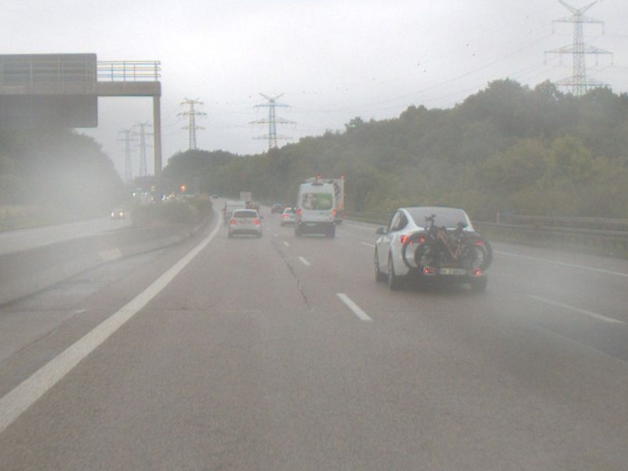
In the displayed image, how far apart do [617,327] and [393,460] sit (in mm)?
10250

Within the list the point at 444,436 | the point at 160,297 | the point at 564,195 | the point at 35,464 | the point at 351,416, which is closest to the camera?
the point at 35,464

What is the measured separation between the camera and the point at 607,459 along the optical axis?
27.5 feet

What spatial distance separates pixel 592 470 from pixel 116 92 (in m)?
57.7

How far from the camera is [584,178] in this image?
7901 cm

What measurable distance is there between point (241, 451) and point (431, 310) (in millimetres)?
15457

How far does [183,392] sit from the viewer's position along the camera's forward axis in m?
11.3

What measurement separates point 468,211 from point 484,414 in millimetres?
13765

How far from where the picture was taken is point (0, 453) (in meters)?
8.34

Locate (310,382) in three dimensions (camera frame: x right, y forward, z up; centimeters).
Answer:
(-3, 1203, -128)

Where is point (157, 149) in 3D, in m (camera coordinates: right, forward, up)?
(-7.65, 63.88, 4.01)

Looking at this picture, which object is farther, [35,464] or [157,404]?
[157,404]

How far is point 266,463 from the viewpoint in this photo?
318 inches

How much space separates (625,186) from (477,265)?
5080cm

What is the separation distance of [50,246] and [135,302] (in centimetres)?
541

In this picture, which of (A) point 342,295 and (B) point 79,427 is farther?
(A) point 342,295

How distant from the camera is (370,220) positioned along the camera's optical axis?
23.8m

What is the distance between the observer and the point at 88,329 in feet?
54.9

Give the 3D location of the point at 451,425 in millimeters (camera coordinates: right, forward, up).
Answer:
(993, 9591, -1315)

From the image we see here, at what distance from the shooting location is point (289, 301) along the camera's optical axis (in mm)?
22849

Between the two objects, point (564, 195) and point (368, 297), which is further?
point (564, 195)

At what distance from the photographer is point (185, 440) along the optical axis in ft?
29.0

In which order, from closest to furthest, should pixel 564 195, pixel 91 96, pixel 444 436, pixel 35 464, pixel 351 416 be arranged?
pixel 35 464
pixel 444 436
pixel 351 416
pixel 91 96
pixel 564 195
